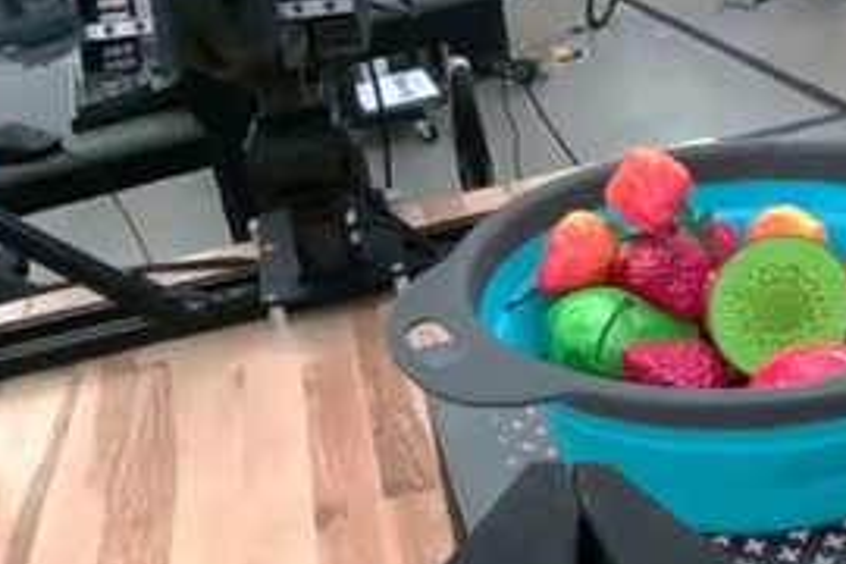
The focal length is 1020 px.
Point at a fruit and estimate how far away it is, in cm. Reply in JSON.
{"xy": [781, 305], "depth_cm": 34.4}
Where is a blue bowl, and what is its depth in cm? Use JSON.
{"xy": [769, 462], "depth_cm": 29.9}
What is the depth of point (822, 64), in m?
4.036
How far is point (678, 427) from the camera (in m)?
0.292
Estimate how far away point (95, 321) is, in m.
0.874
